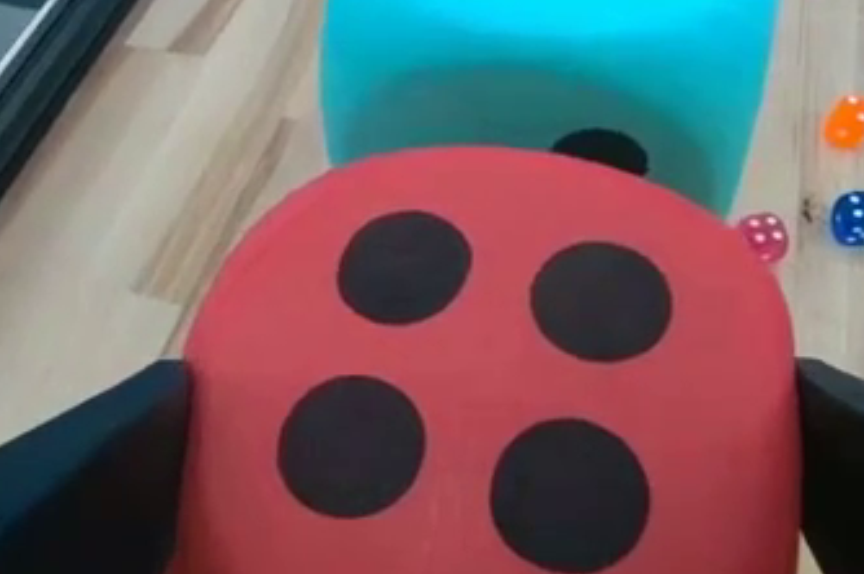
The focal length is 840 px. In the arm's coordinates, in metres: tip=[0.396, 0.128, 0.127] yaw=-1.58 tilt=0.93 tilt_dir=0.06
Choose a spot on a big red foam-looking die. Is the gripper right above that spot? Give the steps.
Big red foam-looking die: at (487, 453)
Spot straight below the gripper: (493, 394)
Offset right in the image ≈ -0.001 m
Offset up in the image ≈ -0.014 m
Image right, in the arm's axes = (cos(yaw), sin(yaw)) = (cos(-1.58), sin(-1.58)) = (-0.009, -1.000)
Image up, in the arm's axes = (-sin(yaw), cos(yaw)) = (1.000, -0.009)
Move = offset right * image right + offset up * image up = -0.001 * (-0.009, -1.000) + (-0.014) * (1.000, -0.009) = (-0.014, 0.001) m
Goal = tip + move = (0.396, 0.128) + (-0.014, 0.001) = (0.382, 0.129) m
Distance to move = sqrt((-0.014)^2 + 0.001^2) = 0.014 m
Lined up (within 0.02 m)? 0.014 < 0.02, so yes
